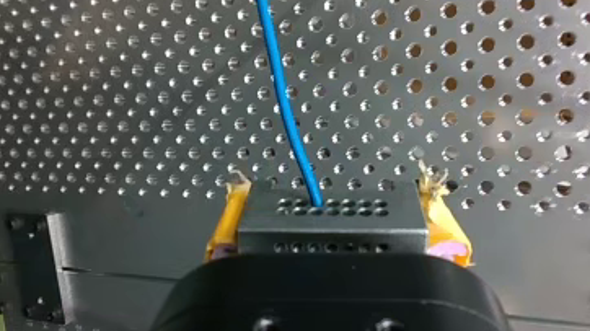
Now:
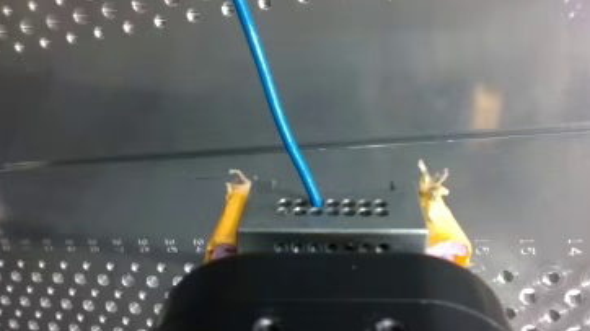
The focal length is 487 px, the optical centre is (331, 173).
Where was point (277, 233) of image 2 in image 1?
on the gripper
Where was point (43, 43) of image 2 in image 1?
[141, 191]
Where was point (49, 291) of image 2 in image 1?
out of view
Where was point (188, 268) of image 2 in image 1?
out of view
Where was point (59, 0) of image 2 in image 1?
[159, 166]
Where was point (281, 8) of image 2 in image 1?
hidden
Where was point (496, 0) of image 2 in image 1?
[470, 227]
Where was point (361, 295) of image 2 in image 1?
on the gripper
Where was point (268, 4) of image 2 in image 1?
hidden
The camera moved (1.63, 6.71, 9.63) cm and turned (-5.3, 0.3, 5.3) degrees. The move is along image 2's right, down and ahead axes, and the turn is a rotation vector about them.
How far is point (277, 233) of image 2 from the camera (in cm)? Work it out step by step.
In image 1: it moves with the camera, so can't triangulate
Depth ≈ 10.4 cm
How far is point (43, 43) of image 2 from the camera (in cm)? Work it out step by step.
In image 1: (141, 191)
Lens distortion: small
Corrected for the turn = (141, 191) rotated by (5.3, -0.3, -5.3) degrees = (139, 164)
Disparity in y = 164 - 43 = 121 px
Pixels from centre = 164 - 173 = -9 px
Depth = (focal length × move down - pixels from centre × move ahead) / disparity = (487 × 6.71 - (-9) × 9.63) / 121 = (3267.77 - (-86.67)) / 121 = 3354.44 / 121 = 27.7 cm
